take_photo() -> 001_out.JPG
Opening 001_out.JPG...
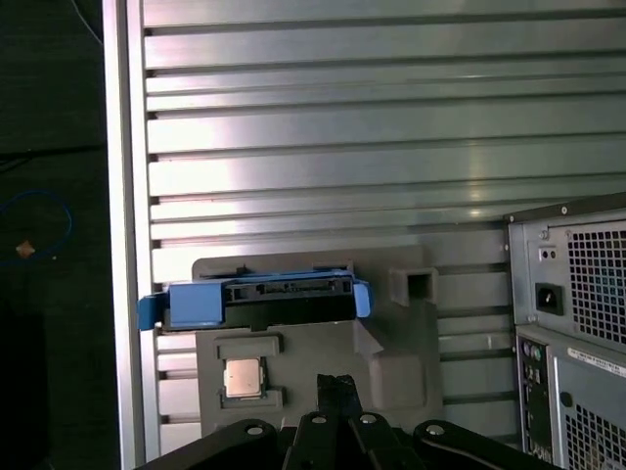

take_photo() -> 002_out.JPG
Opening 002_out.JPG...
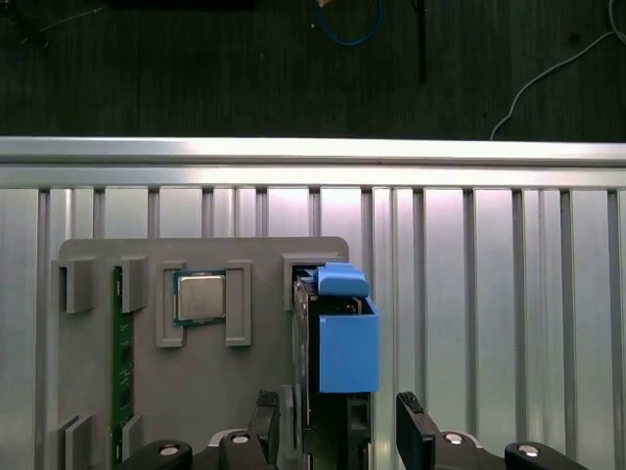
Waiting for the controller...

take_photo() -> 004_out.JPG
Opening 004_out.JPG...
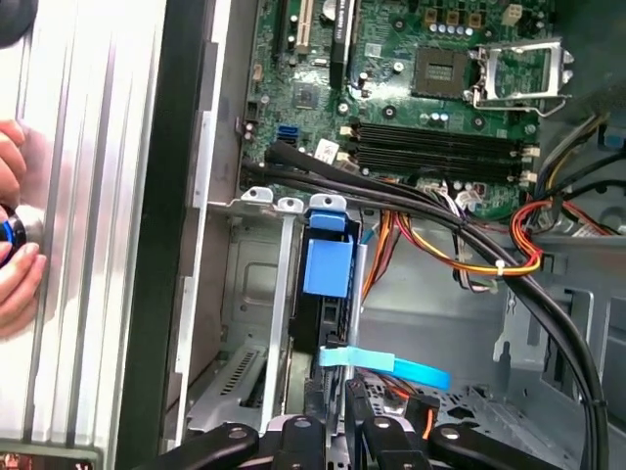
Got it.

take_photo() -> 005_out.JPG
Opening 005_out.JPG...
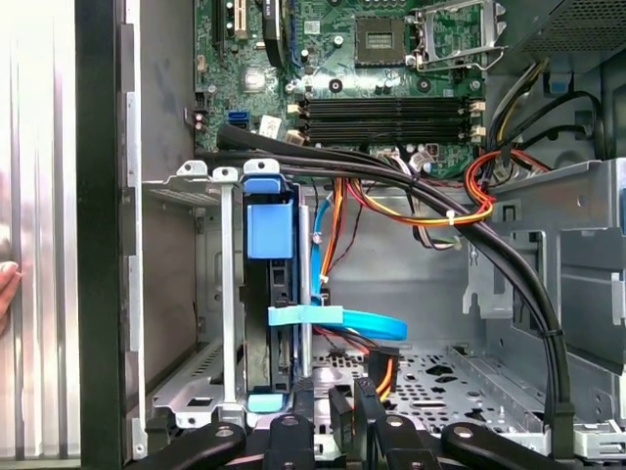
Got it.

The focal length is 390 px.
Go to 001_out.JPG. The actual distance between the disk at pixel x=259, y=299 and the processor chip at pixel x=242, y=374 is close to 164 millimeters.
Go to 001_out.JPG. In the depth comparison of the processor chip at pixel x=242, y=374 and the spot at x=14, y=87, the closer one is the processor chip at pixel x=242, y=374.
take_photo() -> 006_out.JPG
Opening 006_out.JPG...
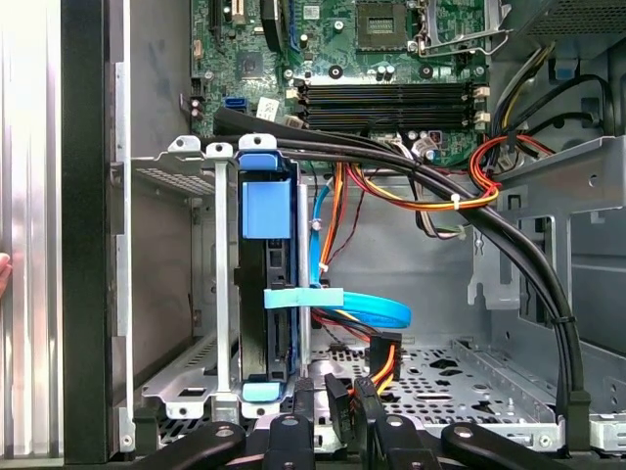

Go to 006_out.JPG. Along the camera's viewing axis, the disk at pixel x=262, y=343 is 183 millimeters out.
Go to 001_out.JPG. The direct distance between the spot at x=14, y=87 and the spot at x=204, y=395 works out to 1310 millimeters.
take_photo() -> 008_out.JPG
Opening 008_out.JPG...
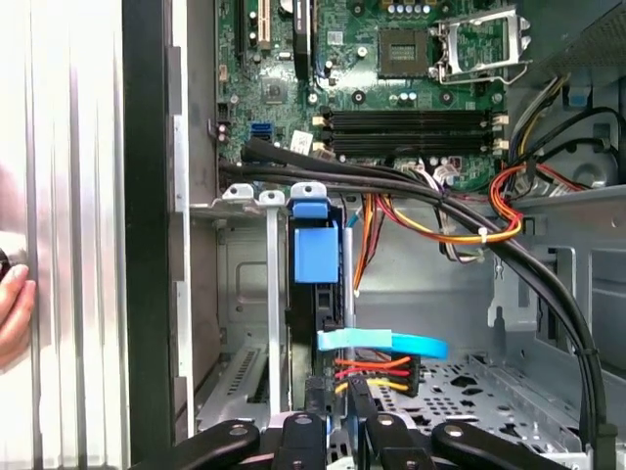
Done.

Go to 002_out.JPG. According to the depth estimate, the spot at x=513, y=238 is 299 millimeters from the camera.
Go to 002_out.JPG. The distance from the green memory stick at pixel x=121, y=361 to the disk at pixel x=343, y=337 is 191 millimeters.
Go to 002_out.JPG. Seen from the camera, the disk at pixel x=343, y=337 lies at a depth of 129 millimeters.
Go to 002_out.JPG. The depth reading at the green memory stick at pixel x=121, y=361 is 254 millimeters.
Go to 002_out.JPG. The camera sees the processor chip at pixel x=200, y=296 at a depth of 265 millimeters.
